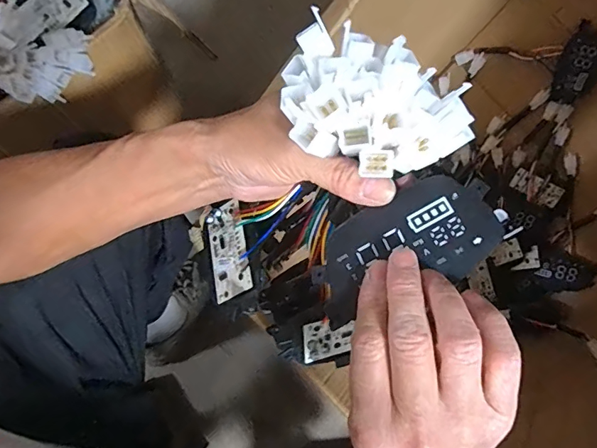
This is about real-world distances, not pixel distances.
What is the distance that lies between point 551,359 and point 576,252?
0.656ft

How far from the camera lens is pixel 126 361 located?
49.3 centimetres

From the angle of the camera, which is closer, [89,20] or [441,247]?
[441,247]

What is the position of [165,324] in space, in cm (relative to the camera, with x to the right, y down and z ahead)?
(-20.8, 15.8, 71.5)

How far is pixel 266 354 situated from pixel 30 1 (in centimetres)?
63.3

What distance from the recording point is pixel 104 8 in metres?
0.544

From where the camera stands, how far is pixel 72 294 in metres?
0.427

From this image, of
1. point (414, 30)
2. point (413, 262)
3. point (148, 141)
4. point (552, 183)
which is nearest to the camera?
point (413, 262)

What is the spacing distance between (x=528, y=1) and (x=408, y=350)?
27.67 inches

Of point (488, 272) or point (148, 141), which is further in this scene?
point (488, 272)

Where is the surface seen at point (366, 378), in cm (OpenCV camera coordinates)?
(3.4, 7.8, 22.5)

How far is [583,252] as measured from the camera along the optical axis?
0.741 m

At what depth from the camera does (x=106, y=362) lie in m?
0.476

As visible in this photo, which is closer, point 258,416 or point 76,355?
point 76,355

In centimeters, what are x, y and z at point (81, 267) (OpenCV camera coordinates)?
(-19.6, 4.0, 41.6)

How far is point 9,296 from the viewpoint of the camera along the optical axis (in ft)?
1.349

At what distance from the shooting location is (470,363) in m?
0.206

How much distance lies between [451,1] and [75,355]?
655mm

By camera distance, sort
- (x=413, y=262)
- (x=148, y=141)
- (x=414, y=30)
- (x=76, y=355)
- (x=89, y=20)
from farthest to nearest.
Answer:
(x=414, y=30)
(x=89, y=20)
(x=76, y=355)
(x=148, y=141)
(x=413, y=262)

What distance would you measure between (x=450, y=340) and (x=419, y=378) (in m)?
0.024

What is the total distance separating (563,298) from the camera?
2.491 ft

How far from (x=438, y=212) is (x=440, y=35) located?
54.8cm

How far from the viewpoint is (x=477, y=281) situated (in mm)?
761
